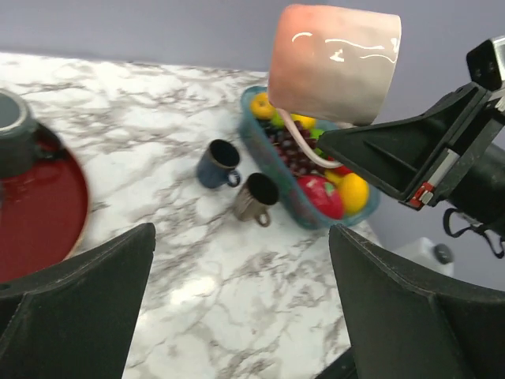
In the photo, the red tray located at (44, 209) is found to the left of the gripper.
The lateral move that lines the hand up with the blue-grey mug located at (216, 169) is 59mm to the left.
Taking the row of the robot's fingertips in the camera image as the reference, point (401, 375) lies below it.
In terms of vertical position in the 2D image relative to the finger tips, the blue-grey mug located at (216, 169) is further up.
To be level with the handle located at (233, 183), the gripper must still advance 291mm.
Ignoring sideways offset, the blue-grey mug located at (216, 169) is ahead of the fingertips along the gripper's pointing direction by 294mm.
